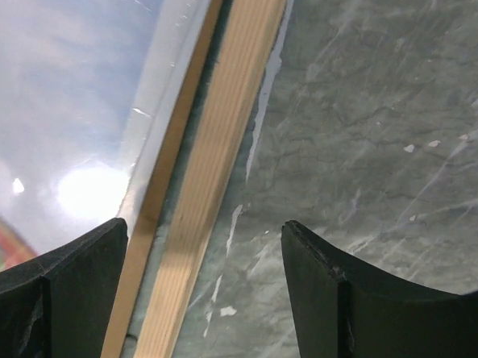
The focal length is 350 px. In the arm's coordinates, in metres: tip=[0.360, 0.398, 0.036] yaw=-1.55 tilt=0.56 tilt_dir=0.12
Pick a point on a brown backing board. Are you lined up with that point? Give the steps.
Brown backing board: pixel (257, 7)
Going straight down, the gripper lands at: (207, 211)
Error right in the picture ≈ 0.021 m
Error up in the picture ≈ 0.087 m
Picture right, in the arm's axes = (cos(yaw), sin(yaw)) = (cos(-1.55), sin(-1.55)) = (0.021, -1.000)
Picture up, in the arm's axes = (-sin(yaw), cos(yaw)) = (1.000, 0.021)
Move = error right × picture right + error up × picture up = 0.021 × (0.021, -1.000) + 0.087 × (1.000, 0.021) = (0.087, -0.019) m
Target = tip + move = (0.360, 0.398) + (0.087, -0.019) = (0.447, 0.379) m
Distance to move = √(0.087² + (-0.019)²) = 0.089 m
Lined up (within 0.02 m)? 0.089 ≥ 0.02, so no
